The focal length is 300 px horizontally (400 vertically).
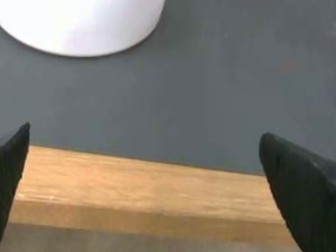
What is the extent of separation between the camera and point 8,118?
0.21 meters

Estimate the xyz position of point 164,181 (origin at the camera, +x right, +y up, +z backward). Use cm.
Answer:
(-0.3, -3.0, -21.6)

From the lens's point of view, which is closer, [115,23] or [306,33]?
[115,23]

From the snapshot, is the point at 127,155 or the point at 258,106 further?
the point at 258,106

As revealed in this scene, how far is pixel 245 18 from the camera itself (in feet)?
1.28

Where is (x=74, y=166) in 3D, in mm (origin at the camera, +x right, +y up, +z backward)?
(-67, -22, -204)

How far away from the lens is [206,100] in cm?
27.9

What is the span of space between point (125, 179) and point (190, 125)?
0.07 m

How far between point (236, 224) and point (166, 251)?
84.2cm

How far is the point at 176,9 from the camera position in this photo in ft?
1.20

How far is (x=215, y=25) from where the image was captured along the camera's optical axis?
36.4 cm

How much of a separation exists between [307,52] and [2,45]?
0.33 m

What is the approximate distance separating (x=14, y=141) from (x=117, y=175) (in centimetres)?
10.9

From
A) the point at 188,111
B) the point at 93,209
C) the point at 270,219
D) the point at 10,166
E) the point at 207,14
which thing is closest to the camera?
the point at 10,166

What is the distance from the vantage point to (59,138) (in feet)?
0.71

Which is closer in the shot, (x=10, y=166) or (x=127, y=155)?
(x=10, y=166)

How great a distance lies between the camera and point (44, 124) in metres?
0.22

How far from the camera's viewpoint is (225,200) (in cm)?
21.8

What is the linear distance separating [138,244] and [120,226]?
852 millimetres

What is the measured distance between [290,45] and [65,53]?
254 mm

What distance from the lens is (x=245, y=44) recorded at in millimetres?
351

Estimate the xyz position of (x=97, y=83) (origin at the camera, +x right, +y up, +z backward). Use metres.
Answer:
(-0.063, 0.028, -0.260)

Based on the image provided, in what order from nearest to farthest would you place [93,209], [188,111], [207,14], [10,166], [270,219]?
[10,166], [93,209], [270,219], [188,111], [207,14]
